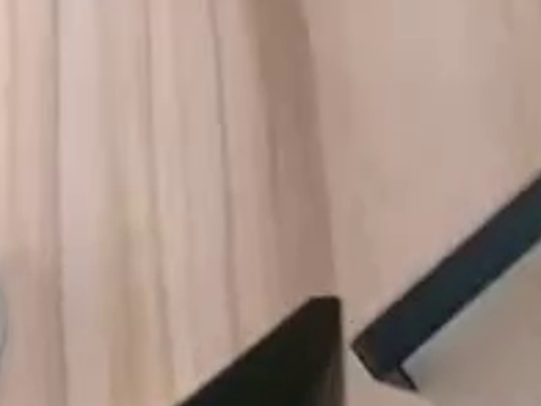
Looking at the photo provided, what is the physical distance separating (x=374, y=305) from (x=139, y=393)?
12.0 centimetres

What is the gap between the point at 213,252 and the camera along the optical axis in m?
0.433

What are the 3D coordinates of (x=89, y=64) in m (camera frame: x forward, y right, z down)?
(0.492, -0.095, -0.074)

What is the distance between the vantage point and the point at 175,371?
0.425 meters

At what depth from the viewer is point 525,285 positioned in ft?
0.740

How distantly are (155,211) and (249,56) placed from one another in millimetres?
90

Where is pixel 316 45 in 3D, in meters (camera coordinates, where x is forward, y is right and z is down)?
(0.439, 0.023, -0.077)

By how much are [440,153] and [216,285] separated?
122 millimetres

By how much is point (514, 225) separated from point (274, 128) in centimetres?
25.0

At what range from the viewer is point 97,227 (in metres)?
0.463

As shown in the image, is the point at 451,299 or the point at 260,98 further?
the point at 260,98

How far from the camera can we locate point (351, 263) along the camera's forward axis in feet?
1.322

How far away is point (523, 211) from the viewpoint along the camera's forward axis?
0.196 metres

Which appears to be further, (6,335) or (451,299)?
(6,335)

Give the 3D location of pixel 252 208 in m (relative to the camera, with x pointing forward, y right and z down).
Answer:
(0.430, -0.007, 0.003)

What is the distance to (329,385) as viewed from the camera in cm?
9.7

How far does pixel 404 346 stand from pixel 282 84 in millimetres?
258

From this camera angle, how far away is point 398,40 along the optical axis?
1.384ft

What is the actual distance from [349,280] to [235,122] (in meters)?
0.101

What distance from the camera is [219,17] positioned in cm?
46.7
